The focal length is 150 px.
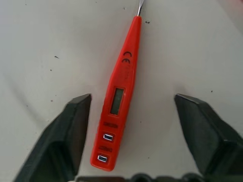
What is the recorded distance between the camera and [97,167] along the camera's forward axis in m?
0.10

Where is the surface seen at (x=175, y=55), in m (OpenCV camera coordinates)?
(0.035, -0.023, 0.096)

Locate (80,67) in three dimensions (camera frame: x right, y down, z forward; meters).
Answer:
(-0.028, -0.016, 0.103)

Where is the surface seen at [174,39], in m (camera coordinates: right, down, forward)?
(0.034, -0.034, 0.096)

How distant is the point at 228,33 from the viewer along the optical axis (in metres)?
0.09

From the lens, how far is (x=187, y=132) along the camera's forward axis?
3.41 inches

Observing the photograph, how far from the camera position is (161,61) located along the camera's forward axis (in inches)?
3.80

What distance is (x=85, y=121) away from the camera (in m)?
0.09

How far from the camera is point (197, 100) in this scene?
0.08 m

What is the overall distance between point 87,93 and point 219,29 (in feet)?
0.31

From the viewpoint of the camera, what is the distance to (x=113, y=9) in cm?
10.0

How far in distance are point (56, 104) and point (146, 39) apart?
7.6 cm

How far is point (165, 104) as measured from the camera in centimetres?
9.7

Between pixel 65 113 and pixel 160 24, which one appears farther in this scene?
pixel 160 24

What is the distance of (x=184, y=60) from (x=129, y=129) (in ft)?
0.19

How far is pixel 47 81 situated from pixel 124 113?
0.06 meters

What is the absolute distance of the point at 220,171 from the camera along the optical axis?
0.07 m

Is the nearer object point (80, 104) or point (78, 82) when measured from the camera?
point (80, 104)

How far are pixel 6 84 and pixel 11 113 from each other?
2.2 cm

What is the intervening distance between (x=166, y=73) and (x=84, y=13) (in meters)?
0.07

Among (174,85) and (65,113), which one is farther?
(174,85)
